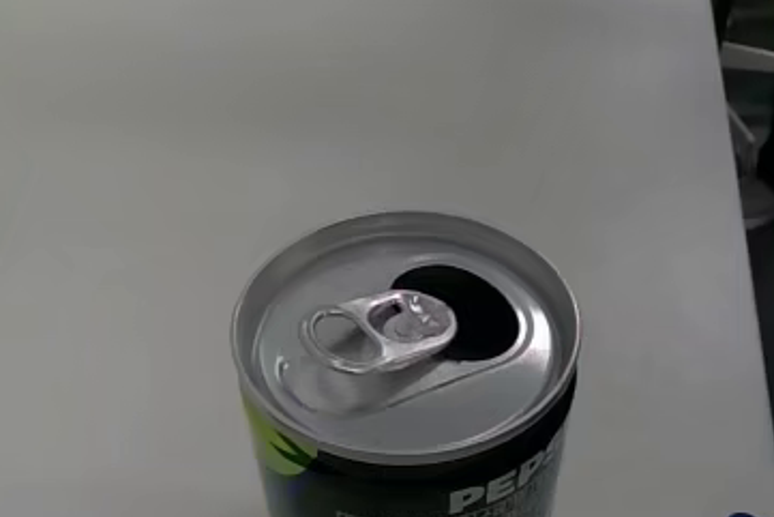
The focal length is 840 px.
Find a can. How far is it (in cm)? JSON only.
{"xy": [408, 421], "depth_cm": 11.5}
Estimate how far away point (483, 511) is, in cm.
12.1
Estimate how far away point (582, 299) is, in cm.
28.0
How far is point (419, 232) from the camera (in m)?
0.146
